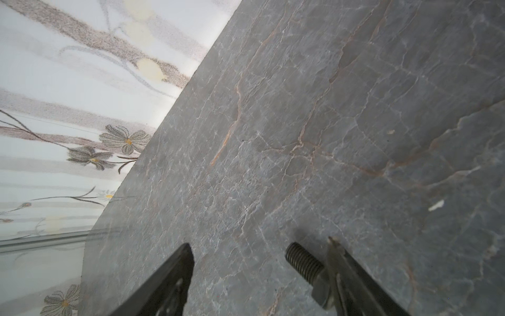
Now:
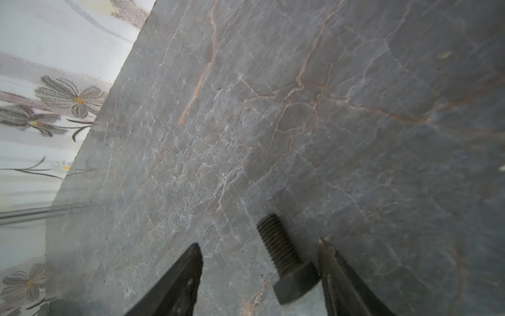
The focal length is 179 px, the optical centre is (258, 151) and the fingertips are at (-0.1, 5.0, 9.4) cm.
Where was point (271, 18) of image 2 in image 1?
[280, 95]
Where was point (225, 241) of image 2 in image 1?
[247, 261]
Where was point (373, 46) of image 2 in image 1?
[347, 121]
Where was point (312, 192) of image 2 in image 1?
[311, 222]
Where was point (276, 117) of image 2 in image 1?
[285, 165]
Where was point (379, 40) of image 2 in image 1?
[350, 118]
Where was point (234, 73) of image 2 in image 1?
[254, 130]
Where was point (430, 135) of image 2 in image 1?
[386, 184]
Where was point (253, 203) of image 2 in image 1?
[268, 230]
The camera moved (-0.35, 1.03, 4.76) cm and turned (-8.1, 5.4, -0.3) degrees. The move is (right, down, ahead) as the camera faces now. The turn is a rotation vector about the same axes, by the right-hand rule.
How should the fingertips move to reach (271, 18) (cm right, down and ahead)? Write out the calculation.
Match in image 1: (280, 95)
Lens distortion: small
Corrected for the turn = (280, 95) rotated by (8.1, -5.4, 0.3) degrees = (264, 66)
Shift in y = 66 − 18 = 48 px
Pixels from centre = 66 − 151 = -85 px
Depth = (focal length × move down − pixels from centre × move ahead) / shift = (179 × 1.03 − (-85) × 4.76) / 48 = (184.37 − (-404.6)) / 48 = 588.97 / 48 = 12.3 cm
Right of the camera ≈ 0.8 cm
Down from the camera ≈ -8.6 cm
From the fingertips = (right, down, depth) − fingertips = (0.8, -8.6, 12.3) − (-0.1, 5.0, 9.4) = (0.9, -13.6, 2.9) cm
Between the fingers? no
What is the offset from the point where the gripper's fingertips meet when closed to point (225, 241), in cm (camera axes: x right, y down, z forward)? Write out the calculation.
Match in image 1: (247, 261)
Lens distortion: small, but non-square pixels can throw off triangulation
Depth ≈ 14.2 cm
Right of the camera ≈ -2.6 cm
Down from the camera ≈ 6.7 cm
From the fingertips = (right, down, depth) − fingertips = (-2.6, 6.7, 14.2) − (-0.1, 5.0, 9.4) = (-2.5, 1.7, 4.8) cm
Between the fingers? no
